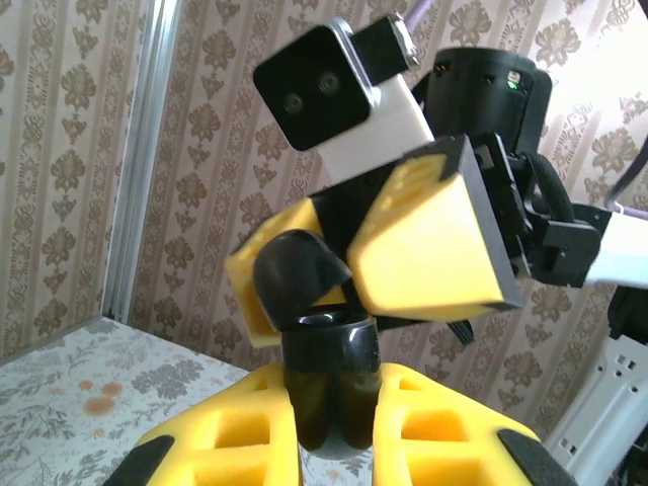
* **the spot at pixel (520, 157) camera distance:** 233 mm
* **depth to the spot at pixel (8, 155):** 550 mm
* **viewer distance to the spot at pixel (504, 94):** 205 mm
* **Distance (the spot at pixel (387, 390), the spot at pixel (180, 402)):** 642 mm
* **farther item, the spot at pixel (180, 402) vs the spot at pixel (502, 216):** The spot at pixel (180, 402)
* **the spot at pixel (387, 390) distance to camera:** 76 mm
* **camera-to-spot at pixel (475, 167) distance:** 119 mm
